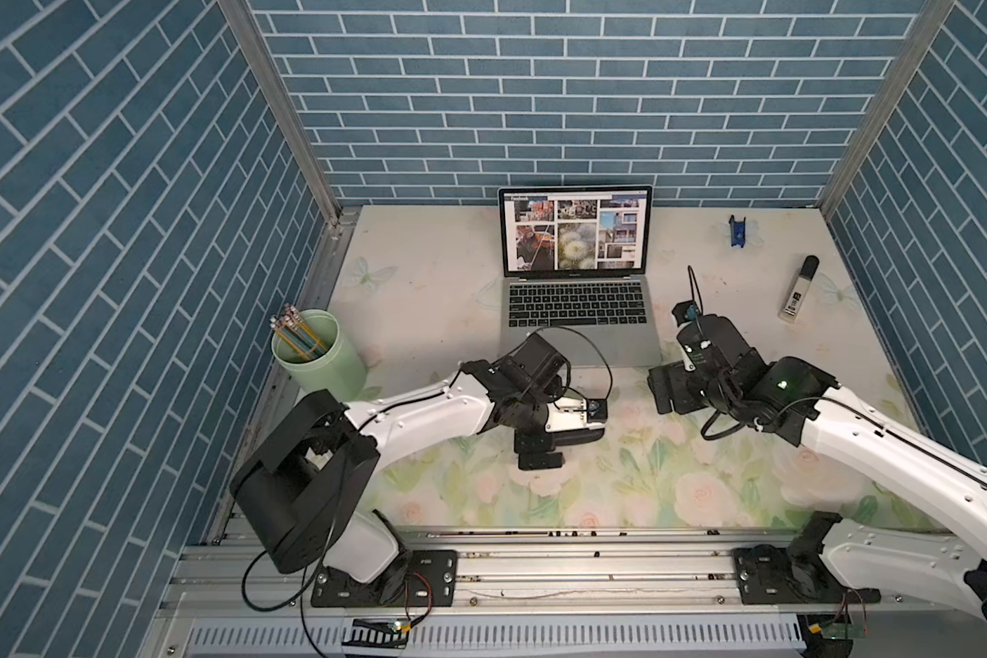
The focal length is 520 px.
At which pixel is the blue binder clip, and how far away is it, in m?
(737, 225), 1.181 m
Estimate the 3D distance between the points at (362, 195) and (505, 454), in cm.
71.3
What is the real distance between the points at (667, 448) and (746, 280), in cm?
42.1
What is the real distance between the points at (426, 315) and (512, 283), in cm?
18.6
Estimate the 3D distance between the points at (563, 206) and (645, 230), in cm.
17.6
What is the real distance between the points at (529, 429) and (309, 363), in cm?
36.0
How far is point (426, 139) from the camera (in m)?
1.116
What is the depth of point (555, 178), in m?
1.191
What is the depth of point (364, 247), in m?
1.165
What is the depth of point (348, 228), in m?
1.226
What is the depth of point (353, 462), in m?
0.435
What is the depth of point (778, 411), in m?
0.544
